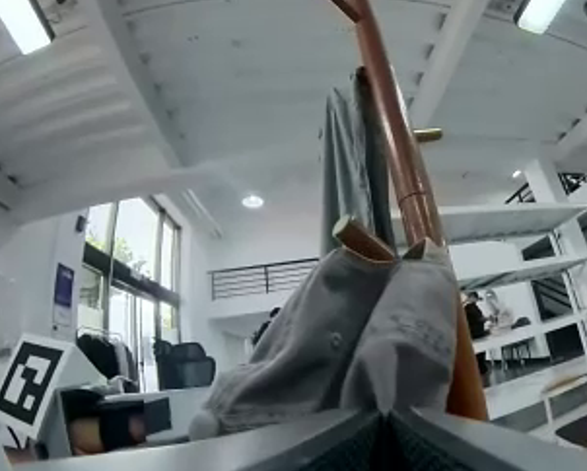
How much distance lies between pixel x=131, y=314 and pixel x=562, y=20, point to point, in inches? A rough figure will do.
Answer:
265 inches
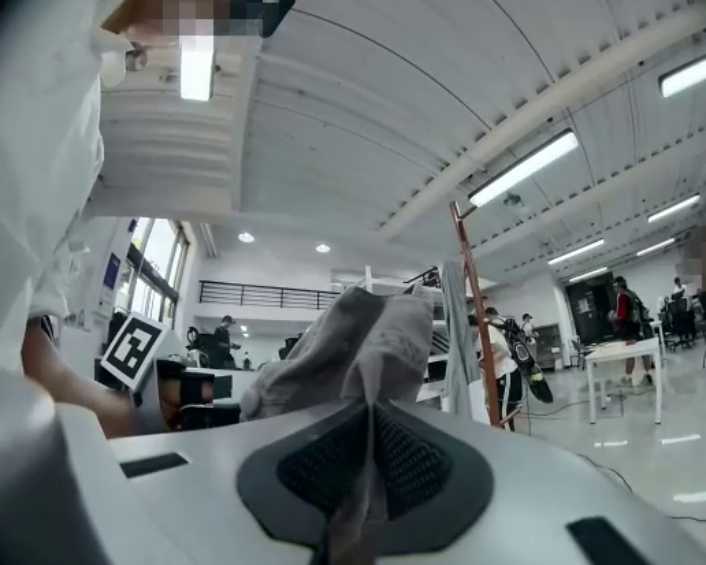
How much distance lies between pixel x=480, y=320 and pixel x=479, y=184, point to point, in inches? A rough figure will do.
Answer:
90 inches
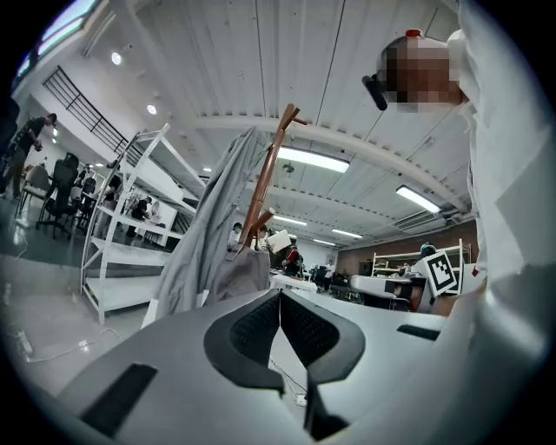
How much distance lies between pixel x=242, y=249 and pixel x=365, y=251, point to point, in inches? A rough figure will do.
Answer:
260 inches
